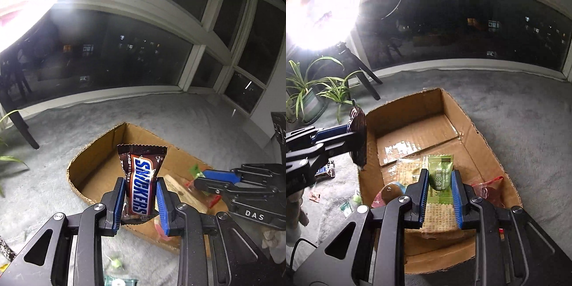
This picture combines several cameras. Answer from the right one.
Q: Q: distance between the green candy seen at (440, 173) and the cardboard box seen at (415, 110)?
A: The distance is about 0.176 metres.
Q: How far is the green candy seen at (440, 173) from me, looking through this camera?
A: Somewhere near 0.122 metres.
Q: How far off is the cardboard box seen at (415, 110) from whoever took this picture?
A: The camera is 0.266 metres from the cardboard box seen at (415, 110).
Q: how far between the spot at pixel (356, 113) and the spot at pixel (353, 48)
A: 0.412 metres
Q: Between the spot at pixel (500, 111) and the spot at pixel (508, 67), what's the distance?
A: Somewhere around 0.250 metres.
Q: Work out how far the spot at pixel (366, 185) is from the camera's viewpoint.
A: The camera is 0.168 metres from the spot at pixel (366, 185).
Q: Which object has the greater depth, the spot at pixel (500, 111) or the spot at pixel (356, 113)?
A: That's the spot at pixel (500, 111).
